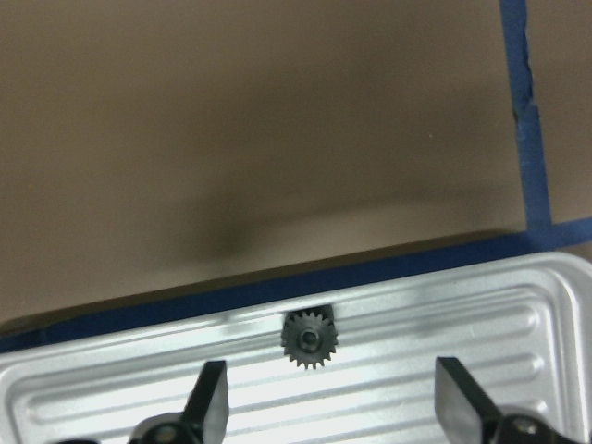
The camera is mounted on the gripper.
1. Pixel <194, 409> or pixel <77, 32>: which one is nearer the camera?
A. pixel <194, 409>
B. pixel <77, 32>
A.
2. how far away is pixel <230, 290> from the camera in this shot
A. 78 cm
B. 17 cm
C. 36 cm
B.
3. For this image, determine the depth of pixel <316, 100>.
A. 5 cm
B. 2 cm
C. 16 cm
D. 9 cm
C.
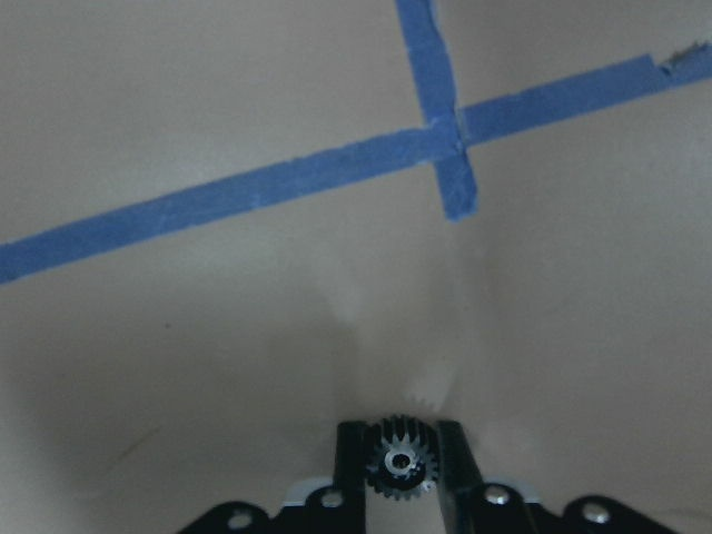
4. how far away is pixel <666, 298> from the camera in this shot
A. 15 cm
B. 3 cm
C. 9 cm
D. 5 cm
A.
5. For this image, determine the depth of pixel <422, 33>.
A. 25 cm
B. 47 cm
C. 13 cm
C.
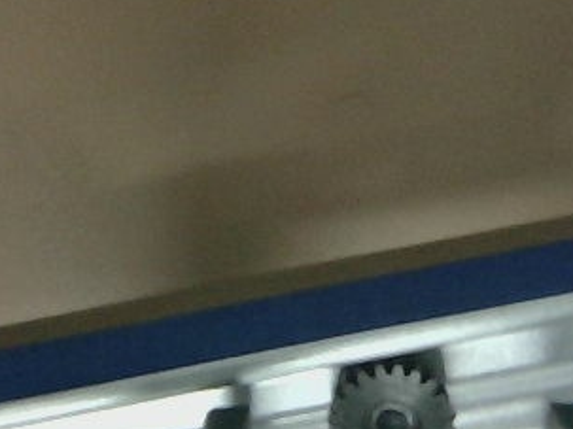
6. how far away is pixel <67, 375> from the camera in this shot
A. 9 cm
B. 16 cm
B.
7. For this image, determine the depth of pixel <494, 178>.
A. 149 cm
B. 15 cm
C. 70 cm
D. 33 cm
B.
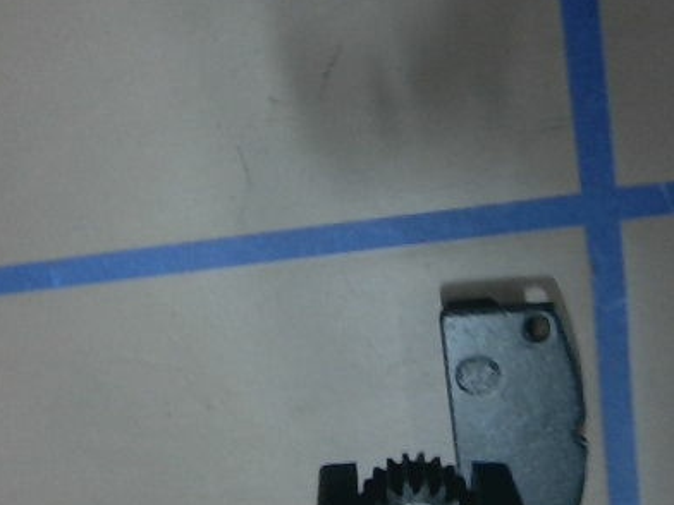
8. how far away is pixel <67, 373> from the camera in this shot
A. 27 cm
B. 4 cm
C. 7 cm
D. 14 cm
A.
9. For this image, determine the depth of pixel <26, 212>.
A. 15 cm
B. 5 cm
C. 25 cm
D. 9 cm
C.
